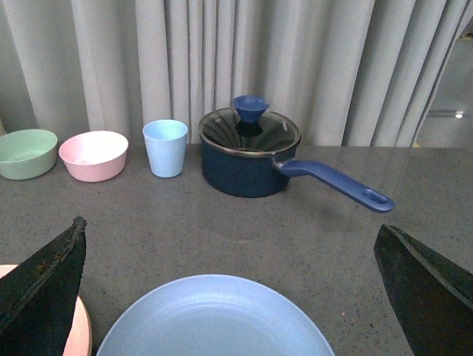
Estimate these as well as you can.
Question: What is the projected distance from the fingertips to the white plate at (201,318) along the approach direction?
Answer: Around 16.0 cm to go.

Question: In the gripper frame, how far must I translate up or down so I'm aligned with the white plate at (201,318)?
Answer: Go 26.8 cm down.

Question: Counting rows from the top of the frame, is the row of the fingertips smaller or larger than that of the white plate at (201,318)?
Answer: The row number is smaller for the fingertips.

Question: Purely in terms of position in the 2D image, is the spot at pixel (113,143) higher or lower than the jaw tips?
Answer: In the 2D image, the spot at pixel (113,143) appears higher than the jaw tips.

